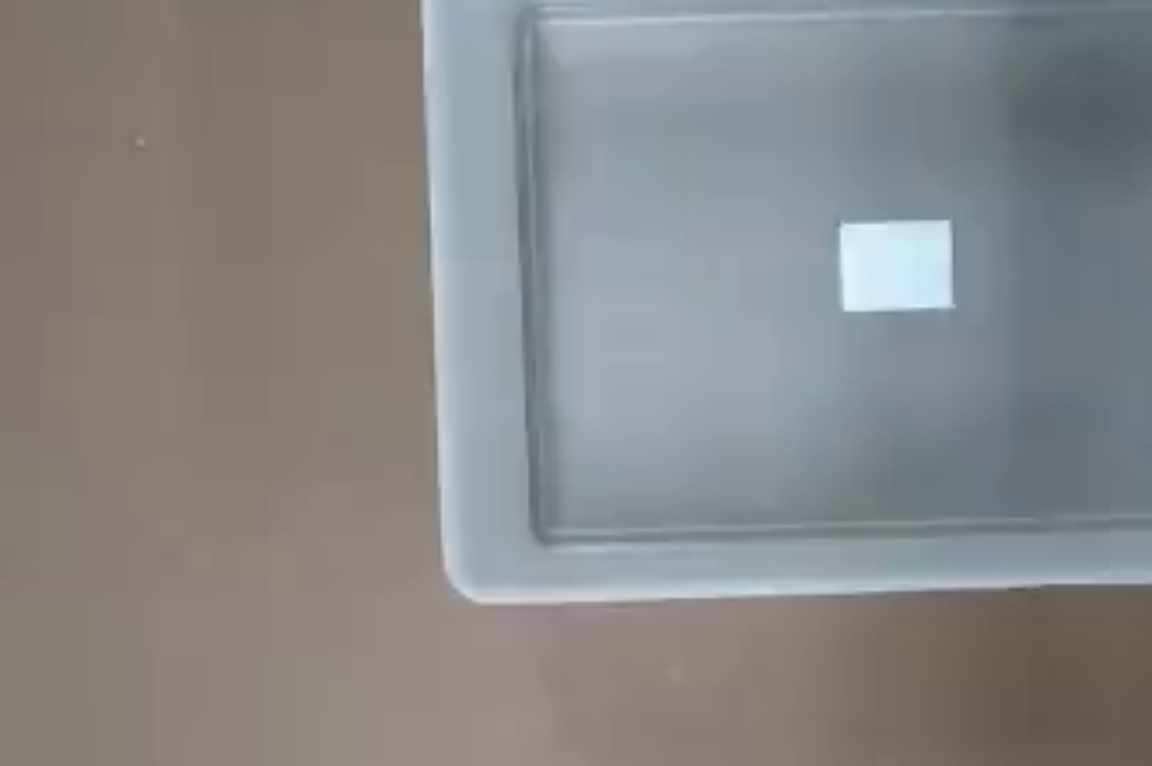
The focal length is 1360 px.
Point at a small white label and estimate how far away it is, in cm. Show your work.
Location: (894, 267)
Edges: (842, 265), (950, 265)
Size in pixels = 950 − 842 = 108 px
Real size ≈ 4.5 cm
Distance from the camera = focal length × real size / size in pixels = 1360 × 4.5 / 108 = 56.7 cm
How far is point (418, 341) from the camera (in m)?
0.561
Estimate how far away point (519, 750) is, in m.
0.568
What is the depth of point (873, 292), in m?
0.561
